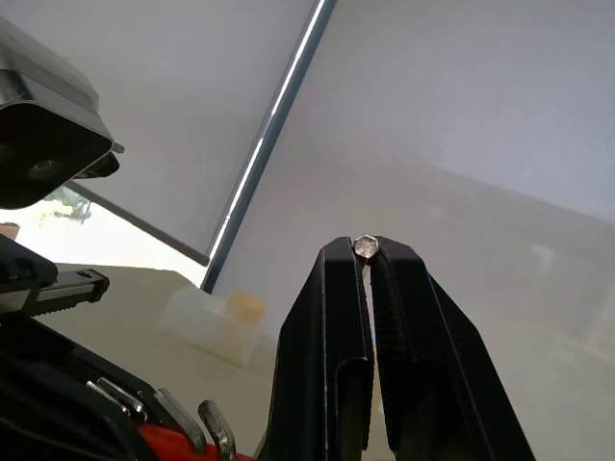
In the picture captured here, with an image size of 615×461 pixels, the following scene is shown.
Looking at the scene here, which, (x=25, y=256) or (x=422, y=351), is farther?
(x=25, y=256)

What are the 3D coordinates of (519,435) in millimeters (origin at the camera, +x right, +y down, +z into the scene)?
(31, 30, 56)

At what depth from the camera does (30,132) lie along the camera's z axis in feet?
0.33

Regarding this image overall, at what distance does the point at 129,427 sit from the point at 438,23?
91.7cm

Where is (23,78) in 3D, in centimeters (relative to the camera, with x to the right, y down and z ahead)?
(-7.2, -3.8, 9.4)

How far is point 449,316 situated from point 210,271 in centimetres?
97.3

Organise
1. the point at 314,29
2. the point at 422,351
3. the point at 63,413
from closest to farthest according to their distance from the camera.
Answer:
the point at 422,351, the point at 63,413, the point at 314,29

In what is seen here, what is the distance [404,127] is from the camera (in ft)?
2.73

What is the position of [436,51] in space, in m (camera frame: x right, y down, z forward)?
(0.274, -0.381, 0.806)

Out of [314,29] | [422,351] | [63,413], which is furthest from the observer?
[314,29]

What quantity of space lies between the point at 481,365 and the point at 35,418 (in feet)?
0.36

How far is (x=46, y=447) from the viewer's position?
96 millimetres

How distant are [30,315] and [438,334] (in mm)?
131

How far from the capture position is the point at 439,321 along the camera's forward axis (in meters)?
0.07

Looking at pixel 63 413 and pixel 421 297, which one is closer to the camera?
pixel 421 297

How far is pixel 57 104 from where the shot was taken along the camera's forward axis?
0.335 ft

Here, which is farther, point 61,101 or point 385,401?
point 61,101

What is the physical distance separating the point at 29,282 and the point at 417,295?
0.12 meters

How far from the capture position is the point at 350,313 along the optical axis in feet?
0.22

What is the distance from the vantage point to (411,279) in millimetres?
75

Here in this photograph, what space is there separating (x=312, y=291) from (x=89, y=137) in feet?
0.29

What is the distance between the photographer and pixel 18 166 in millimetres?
108

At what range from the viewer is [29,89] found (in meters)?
0.09
